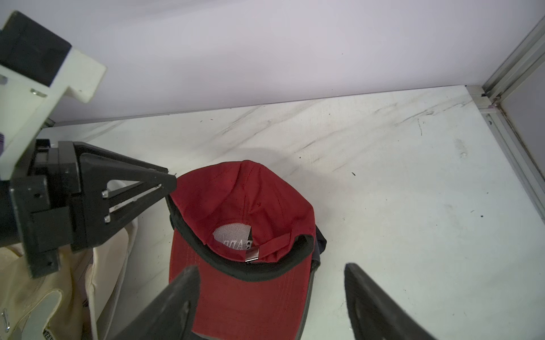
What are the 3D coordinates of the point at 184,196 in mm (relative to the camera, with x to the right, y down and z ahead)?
(-110, 37, 249)

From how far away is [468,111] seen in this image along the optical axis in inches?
13.89

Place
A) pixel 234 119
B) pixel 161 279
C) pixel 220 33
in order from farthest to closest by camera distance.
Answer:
pixel 234 119
pixel 220 33
pixel 161 279

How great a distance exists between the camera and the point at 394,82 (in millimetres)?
403

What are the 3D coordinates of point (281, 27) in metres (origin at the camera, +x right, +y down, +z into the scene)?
(0.021, -0.225, 0.332)

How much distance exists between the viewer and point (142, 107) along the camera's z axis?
52.4cm

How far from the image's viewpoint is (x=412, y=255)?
0.271 meters

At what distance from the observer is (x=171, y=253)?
9.31 inches

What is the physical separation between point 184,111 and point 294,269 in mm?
471

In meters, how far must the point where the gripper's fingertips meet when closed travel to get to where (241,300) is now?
0.189

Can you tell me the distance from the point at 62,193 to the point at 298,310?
0.756ft

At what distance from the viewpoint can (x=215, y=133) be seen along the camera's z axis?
17.40 inches

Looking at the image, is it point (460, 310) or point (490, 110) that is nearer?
point (460, 310)

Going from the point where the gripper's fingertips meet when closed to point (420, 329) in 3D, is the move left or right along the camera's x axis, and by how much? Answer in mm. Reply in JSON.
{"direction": "right", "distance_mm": 46}

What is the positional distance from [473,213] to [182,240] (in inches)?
16.26

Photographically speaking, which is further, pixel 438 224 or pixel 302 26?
pixel 302 26

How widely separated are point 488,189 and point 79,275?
58.3 cm

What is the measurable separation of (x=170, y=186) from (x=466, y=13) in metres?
0.486

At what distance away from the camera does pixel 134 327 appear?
0.198 feet

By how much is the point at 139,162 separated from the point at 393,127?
41.4 cm

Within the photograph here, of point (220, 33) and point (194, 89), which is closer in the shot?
point (220, 33)

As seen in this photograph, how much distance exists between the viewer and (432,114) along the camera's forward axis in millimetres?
363

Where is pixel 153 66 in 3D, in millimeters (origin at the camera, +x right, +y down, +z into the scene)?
(-252, -202, 416)

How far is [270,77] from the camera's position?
41.8cm

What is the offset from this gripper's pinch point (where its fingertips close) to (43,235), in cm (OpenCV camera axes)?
(-14.1, -1.0, 2.3)

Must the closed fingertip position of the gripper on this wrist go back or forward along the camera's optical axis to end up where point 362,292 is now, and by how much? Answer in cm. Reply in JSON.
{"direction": "back", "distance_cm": 1.8}

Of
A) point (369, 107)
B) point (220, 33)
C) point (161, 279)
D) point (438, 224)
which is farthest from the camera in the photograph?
point (369, 107)
